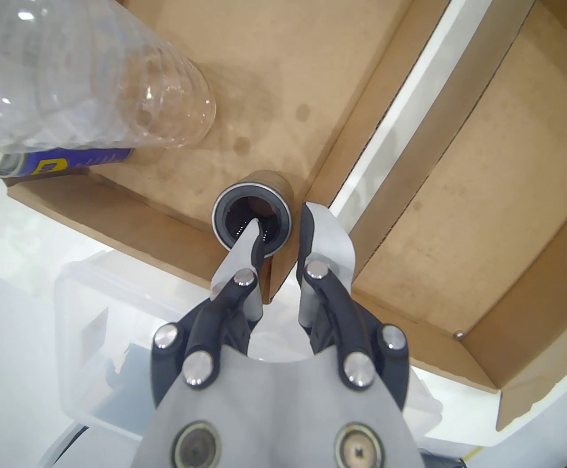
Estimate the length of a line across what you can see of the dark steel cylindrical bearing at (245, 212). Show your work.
Physical size: about 4.8 cm
Edge pixels: (212, 211), (290, 214)
Apparent size = sqrt((290 - 212)^2 + (214 - 211)^2) = 78 px
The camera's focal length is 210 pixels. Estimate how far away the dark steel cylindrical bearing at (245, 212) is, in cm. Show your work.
Distance from the camera = focal length * physical size / apparent size = 210 * 4.8 / 78 = 12.9 cm
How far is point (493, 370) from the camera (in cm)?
20.4
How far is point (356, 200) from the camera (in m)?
0.196
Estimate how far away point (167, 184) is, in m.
0.195
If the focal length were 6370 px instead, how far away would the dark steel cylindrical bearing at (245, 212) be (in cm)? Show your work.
Distance from the camera = focal length * physical size / apparent size = 6370 * 4.8 / 78 = 392.0 cm
